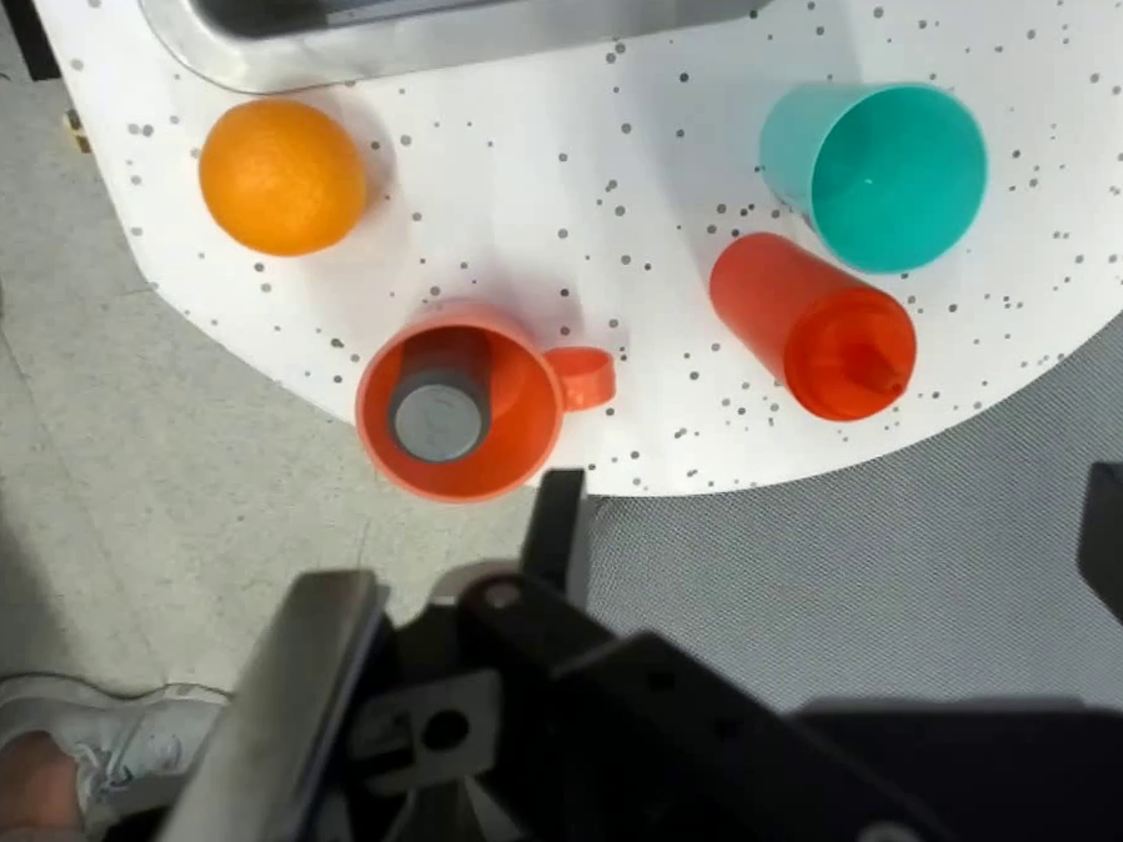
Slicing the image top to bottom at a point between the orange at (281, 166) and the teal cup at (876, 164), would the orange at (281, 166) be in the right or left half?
left

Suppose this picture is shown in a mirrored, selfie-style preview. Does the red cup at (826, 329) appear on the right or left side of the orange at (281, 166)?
left

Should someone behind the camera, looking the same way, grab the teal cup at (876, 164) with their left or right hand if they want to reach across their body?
left

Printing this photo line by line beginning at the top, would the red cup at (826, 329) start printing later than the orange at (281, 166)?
yes

